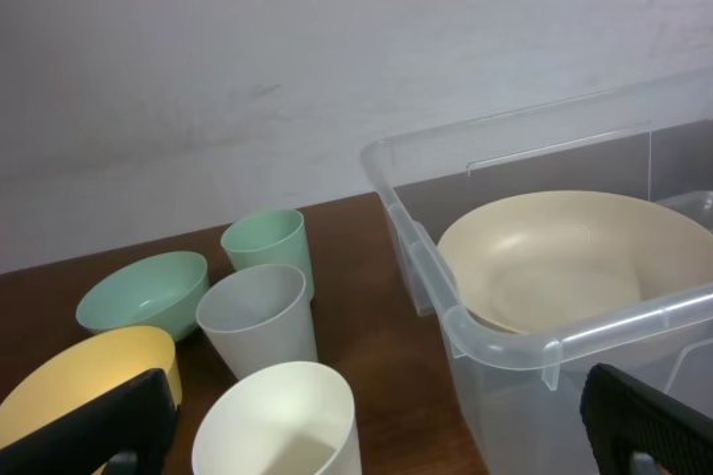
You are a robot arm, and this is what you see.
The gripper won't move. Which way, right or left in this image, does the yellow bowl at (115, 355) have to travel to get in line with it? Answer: right
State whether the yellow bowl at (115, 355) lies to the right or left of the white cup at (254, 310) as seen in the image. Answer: left
